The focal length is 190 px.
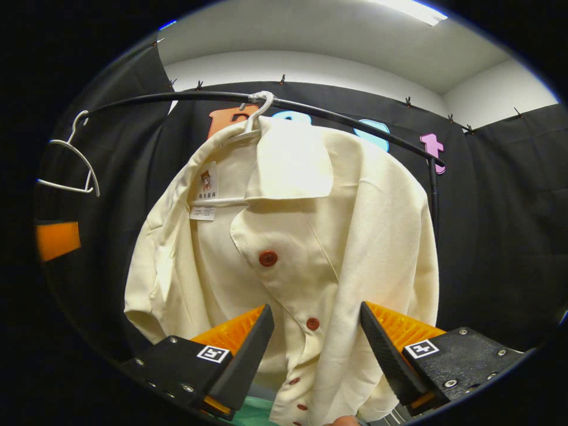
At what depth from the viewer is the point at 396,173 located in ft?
0.458

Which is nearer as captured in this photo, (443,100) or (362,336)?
(362,336)

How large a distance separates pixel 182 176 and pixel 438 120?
1.613 meters

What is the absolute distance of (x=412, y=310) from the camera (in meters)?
0.129

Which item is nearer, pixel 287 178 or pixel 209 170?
pixel 287 178

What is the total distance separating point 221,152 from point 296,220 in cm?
17.4

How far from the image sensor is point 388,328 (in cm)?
8.1

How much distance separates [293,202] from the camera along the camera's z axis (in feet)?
0.503

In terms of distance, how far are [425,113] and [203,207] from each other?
1.536 meters

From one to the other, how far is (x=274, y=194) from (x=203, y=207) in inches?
6.24

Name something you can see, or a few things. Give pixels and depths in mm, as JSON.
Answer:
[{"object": "rail", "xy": [345, 118], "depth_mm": 282}]

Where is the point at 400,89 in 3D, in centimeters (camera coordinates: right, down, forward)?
(132.6, -175.7, 150.2)

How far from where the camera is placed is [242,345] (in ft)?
0.260

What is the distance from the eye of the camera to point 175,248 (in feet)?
0.756

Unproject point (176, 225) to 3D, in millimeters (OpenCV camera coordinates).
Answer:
(-154, 18, 238)

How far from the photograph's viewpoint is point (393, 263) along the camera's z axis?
5.05 inches

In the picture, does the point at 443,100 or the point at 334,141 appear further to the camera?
the point at 443,100

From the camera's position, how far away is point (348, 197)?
0.159 meters
